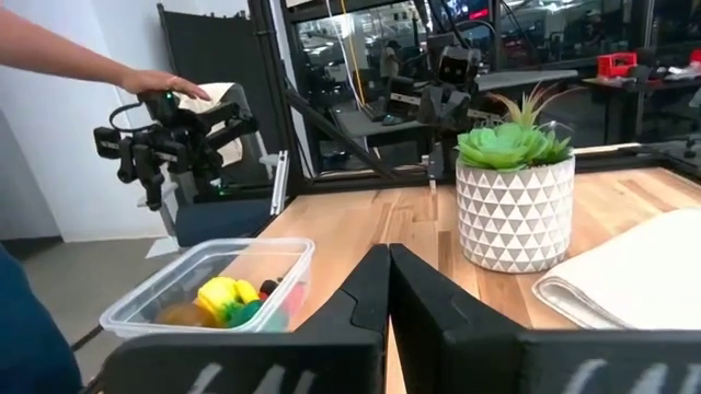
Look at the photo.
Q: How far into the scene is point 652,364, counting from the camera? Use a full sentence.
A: In camera coordinates, point 652,364 has a depth of 0.04 metres.
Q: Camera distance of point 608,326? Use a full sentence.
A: Point 608,326 appears at a camera distance of 0.31 metres.
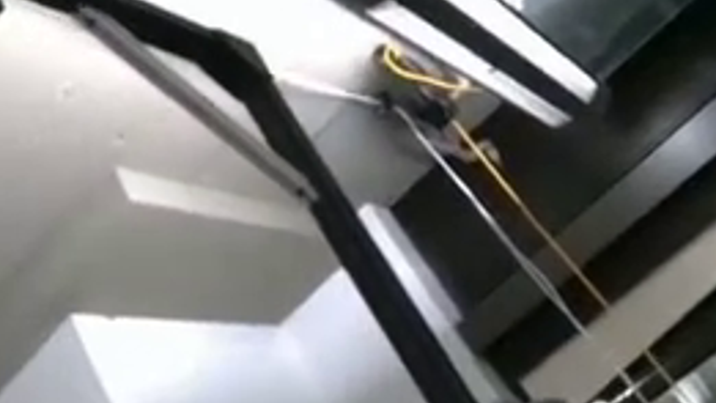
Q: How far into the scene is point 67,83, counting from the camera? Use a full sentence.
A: In camera coordinates, point 67,83 has a depth of 2.80 metres.
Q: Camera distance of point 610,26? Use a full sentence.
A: Point 610,26 appears at a camera distance of 3.51 metres.
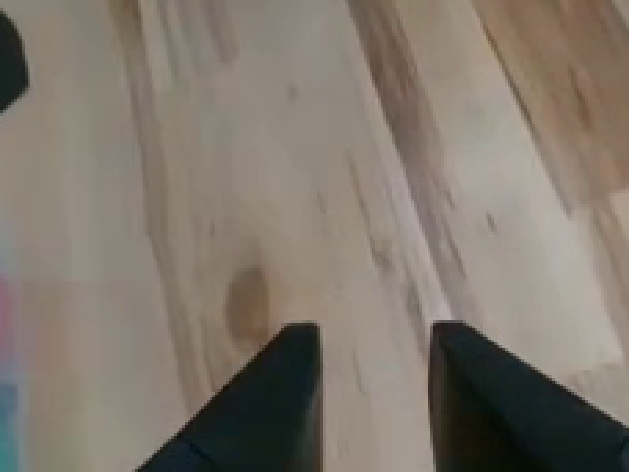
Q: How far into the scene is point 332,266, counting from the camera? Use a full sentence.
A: In camera coordinates, point 332,266 has a depth of 0.31 metres.
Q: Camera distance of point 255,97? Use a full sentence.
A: Point 255,97 appears at a camera distance of 0.35 metres.
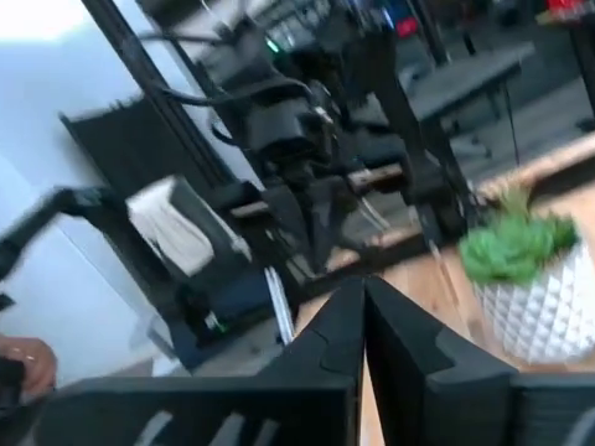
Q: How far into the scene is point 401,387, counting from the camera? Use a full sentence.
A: In camera coordinates, point 401,387 has a depth of 0.07 metres.
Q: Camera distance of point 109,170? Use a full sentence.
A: Point 109,170 appears at a camera distance of 3.00 metres.
